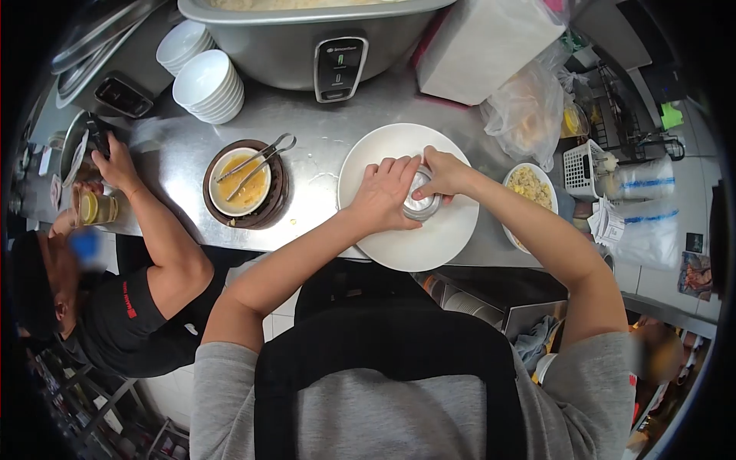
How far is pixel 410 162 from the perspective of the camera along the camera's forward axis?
1.150 ft

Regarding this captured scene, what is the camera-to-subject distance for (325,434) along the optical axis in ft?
0.39

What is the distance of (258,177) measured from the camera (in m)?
0.34

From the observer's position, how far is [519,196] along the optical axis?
0.783 ft

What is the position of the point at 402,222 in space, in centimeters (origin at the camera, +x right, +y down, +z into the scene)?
(5.2, -2.6, 35.9)

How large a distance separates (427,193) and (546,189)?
1.147 ft

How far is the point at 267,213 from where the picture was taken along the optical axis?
0.34 metres

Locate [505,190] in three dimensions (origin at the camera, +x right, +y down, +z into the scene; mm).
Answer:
(169, -60, 251)

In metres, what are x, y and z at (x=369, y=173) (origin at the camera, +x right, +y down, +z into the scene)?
(0.002, -0.103, 0.357)

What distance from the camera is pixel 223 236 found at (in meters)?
0.38

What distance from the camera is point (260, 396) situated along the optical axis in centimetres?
13.3

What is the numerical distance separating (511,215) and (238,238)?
0.43 metres

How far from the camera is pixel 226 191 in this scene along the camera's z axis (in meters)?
0.33

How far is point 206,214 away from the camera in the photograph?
1.235 feet

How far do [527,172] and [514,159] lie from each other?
0.151 ft

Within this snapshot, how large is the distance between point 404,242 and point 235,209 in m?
0.29
